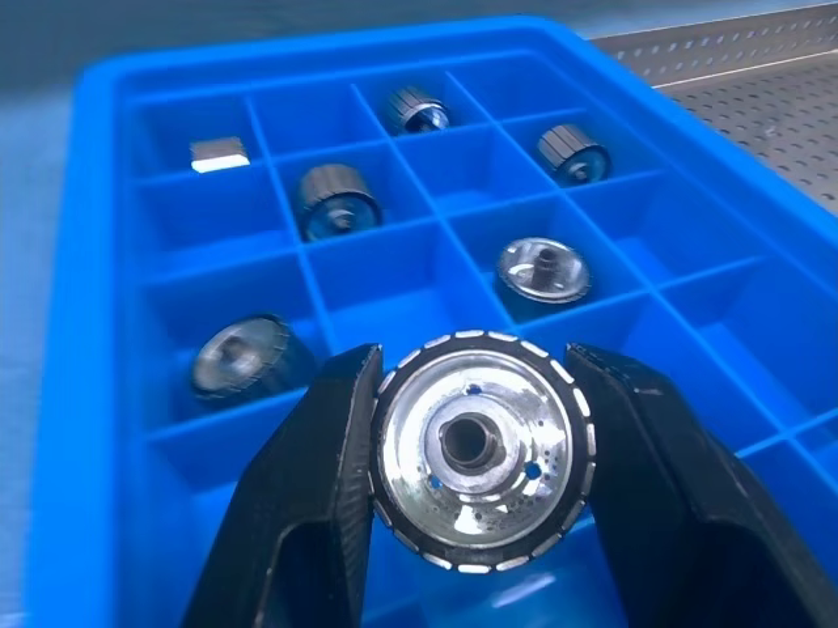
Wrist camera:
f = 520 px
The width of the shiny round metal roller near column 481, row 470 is 3.7 cm.
